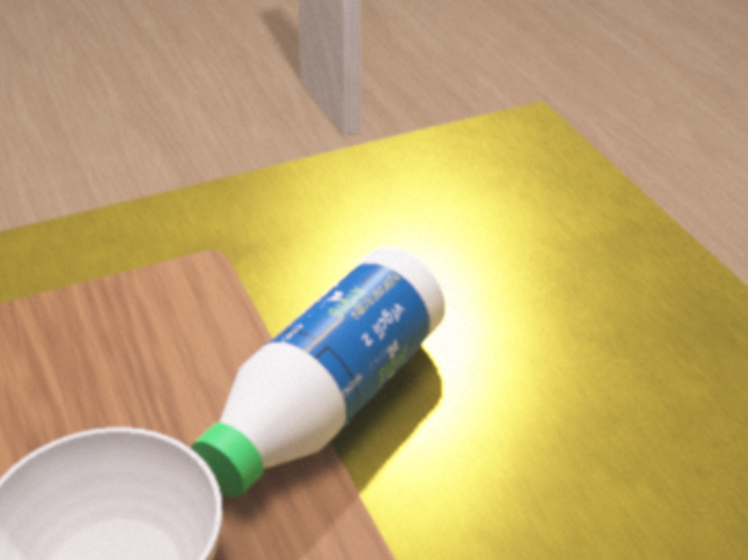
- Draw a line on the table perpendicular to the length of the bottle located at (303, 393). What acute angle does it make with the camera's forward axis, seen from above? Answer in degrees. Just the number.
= 55
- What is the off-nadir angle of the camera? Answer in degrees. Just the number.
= 50
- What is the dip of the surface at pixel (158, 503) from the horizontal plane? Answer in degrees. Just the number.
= 50
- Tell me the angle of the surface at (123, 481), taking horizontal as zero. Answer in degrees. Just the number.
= 57
